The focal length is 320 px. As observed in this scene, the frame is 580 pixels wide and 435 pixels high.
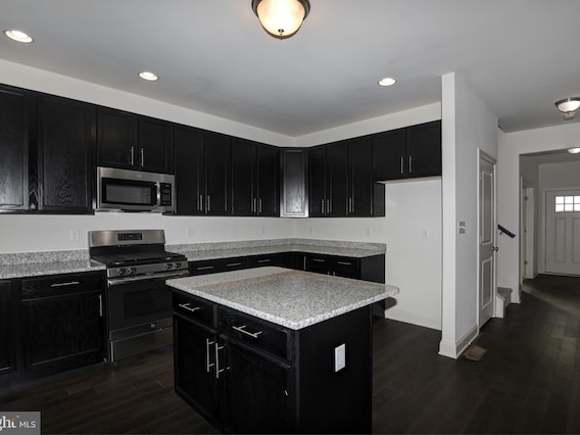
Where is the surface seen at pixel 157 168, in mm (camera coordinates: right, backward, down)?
(-1473, -3577, -543)

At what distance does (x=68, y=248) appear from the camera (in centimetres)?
322

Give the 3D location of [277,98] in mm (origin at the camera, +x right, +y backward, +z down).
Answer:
(-144, -3679, -1378)

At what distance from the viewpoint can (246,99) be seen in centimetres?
372

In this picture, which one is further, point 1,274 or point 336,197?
point 336,197

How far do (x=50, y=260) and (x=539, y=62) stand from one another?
15.9 ft

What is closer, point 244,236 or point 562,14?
point 562,14

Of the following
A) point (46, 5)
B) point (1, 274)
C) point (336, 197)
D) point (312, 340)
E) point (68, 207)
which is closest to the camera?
point (312, 340)

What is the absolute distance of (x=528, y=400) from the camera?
2.29 meters

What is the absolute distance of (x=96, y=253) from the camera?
10.9 ft

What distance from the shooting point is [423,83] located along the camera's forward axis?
10.5 ft

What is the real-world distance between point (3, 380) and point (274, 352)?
2396mm

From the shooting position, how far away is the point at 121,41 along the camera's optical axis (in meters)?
2.48

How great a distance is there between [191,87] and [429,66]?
2358 millimetres

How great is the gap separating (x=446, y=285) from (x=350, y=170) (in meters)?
1.99

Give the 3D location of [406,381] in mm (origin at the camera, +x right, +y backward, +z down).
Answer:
(962, -2591, 1345)

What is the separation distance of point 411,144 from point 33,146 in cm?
378

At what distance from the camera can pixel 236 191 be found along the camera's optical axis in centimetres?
433

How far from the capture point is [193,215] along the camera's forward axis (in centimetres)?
402

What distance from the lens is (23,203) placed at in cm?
278

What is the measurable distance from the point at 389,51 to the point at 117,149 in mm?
2760

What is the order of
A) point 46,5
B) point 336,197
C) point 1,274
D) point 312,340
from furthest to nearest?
1. point 336,197
2. point 1,274
3. point 46,5
4. point 312,340
